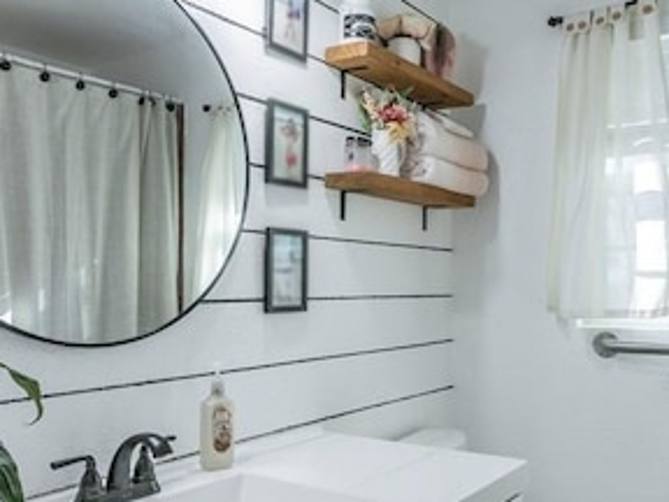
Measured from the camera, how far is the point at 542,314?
7.14 feet

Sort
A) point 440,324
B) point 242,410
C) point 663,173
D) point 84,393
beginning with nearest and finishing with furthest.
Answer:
point 84,393 → point 242,410 → point 663,173 → point 440,324

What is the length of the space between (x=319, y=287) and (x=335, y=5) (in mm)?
795

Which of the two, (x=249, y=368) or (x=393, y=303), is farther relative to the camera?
(x=393, y=303)

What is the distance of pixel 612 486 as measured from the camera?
202 centimetres

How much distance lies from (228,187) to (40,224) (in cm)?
45

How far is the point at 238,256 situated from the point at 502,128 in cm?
115

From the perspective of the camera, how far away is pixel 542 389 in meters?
2.17

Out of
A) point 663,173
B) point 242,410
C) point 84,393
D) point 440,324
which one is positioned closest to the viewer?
point 84,393

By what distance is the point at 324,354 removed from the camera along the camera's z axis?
1.82 meters

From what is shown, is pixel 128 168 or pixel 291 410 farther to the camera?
pixel 291 410

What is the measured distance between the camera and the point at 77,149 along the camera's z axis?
1.27 meters

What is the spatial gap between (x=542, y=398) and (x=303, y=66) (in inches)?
50.9

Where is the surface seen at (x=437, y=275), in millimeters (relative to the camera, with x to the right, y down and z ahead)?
(364, 86, 2326)

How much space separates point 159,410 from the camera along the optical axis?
55.1 inches

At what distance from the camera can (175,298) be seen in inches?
55.9

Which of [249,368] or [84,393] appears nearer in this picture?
[84,393]

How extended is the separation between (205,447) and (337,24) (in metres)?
1.19

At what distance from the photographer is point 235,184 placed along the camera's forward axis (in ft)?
5.15

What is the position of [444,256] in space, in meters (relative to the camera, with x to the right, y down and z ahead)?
(0.39, 0.02, 2.36)

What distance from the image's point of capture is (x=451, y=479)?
4.31 feet

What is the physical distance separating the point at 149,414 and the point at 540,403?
4.34 feet

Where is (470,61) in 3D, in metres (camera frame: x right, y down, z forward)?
(0.49, -0.68, 2.38)
